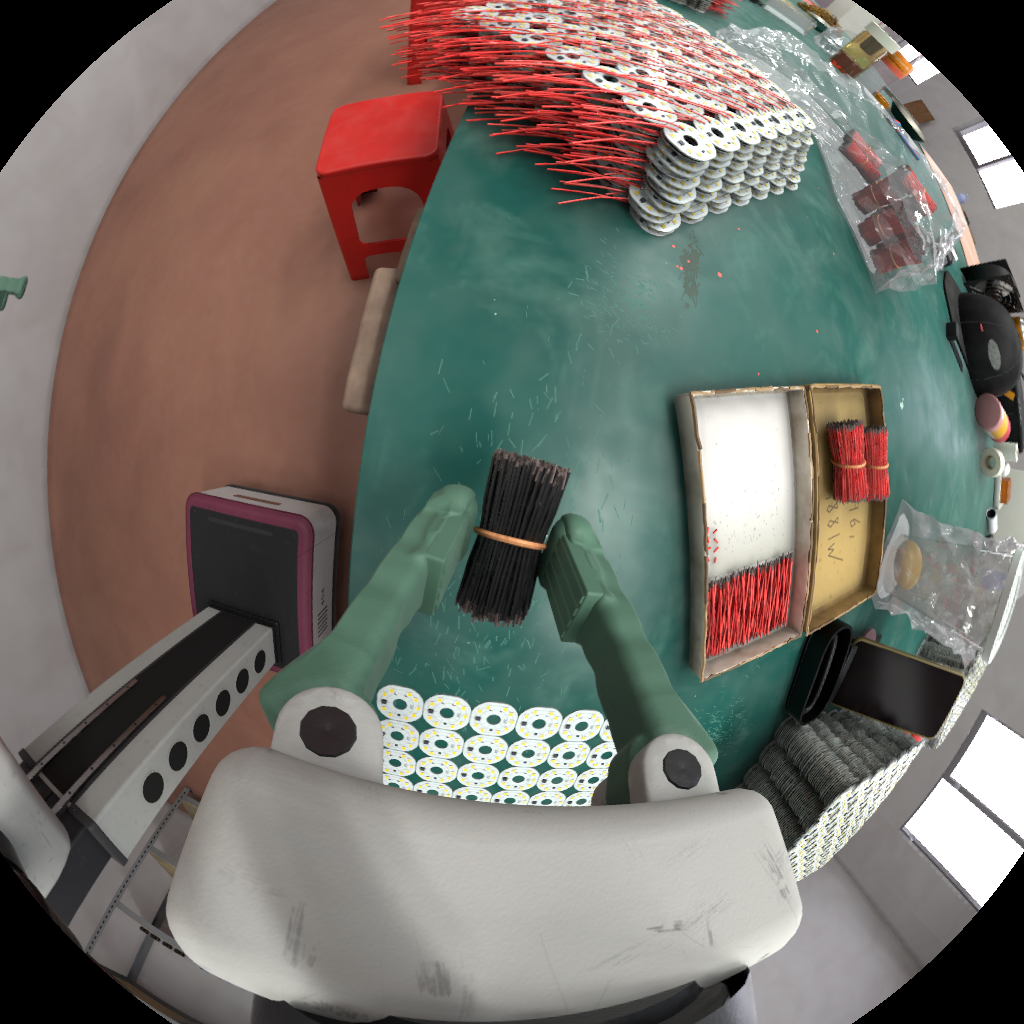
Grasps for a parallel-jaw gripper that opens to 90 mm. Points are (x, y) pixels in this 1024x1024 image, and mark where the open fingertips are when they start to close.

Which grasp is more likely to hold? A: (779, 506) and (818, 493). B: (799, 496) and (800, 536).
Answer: A

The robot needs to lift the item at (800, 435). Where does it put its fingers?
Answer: [[661, 446], [707, 464]]

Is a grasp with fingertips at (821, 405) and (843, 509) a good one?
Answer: Yes

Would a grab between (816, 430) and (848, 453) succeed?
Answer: Yes

